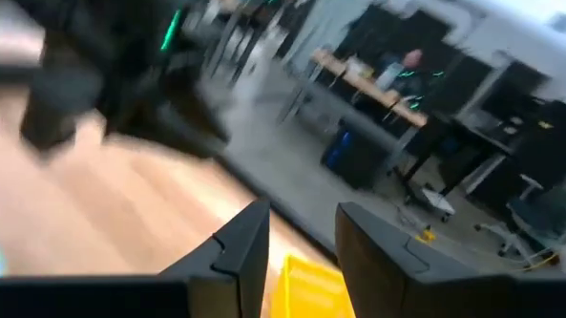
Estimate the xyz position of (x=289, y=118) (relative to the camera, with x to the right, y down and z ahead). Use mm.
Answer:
(71, -444, 3434)

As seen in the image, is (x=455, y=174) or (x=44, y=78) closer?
(x=44, y=78)

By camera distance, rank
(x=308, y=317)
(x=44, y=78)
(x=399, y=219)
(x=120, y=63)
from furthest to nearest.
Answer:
(x=399, y=219), (x=308, y=317), (x=120, y=63), (x=44, y=78)

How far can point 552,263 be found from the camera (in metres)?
3.525

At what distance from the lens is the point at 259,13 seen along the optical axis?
3.383m

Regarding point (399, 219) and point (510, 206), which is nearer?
point (399, 219)

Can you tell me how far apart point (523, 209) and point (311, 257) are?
3977 mm

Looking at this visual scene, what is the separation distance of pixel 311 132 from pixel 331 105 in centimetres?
49.0

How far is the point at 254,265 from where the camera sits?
72 millimetres

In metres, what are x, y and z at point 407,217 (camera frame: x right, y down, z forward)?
(1.136, 0.533, 2.858)

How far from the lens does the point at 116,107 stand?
19.8cm

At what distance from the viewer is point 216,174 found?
1.725 ft

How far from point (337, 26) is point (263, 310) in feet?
11.622

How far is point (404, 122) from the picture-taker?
2.807 meters

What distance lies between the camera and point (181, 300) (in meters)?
0.035

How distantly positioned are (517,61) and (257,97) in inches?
107.69

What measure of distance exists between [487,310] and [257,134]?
2711 mm

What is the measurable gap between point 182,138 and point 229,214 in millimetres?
256

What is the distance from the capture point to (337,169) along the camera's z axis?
9.179 feet

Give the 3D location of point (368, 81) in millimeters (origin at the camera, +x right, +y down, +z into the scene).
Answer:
(766, -692, 2784)

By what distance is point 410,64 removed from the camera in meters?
3.053

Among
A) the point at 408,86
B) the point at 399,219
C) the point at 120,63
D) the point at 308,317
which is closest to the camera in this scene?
the point at 120,63

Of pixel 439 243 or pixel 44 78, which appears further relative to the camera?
pixel 439 243
